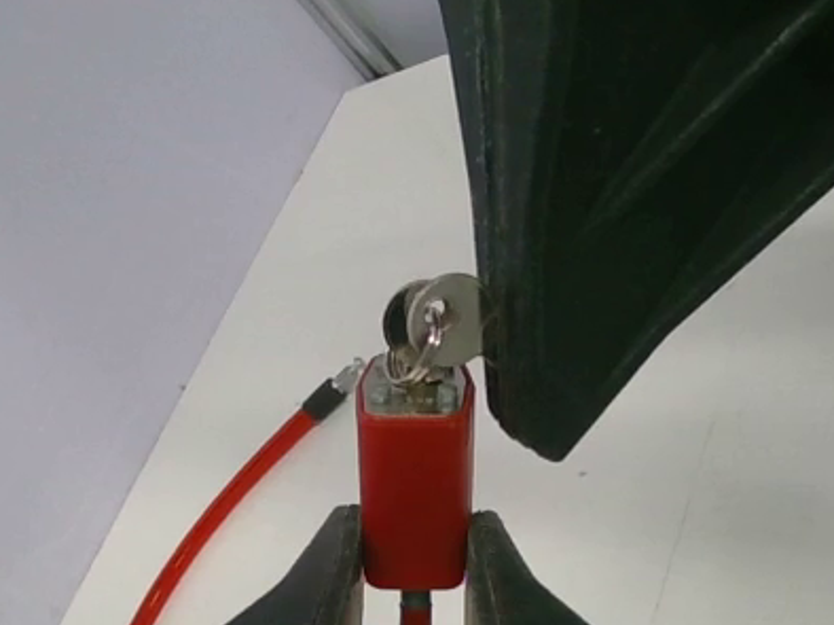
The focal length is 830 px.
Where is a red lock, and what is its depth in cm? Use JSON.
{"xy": [413, 426], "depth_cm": 12.0}
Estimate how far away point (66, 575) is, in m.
0.611
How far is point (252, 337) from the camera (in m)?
0.641
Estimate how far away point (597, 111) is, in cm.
11.4
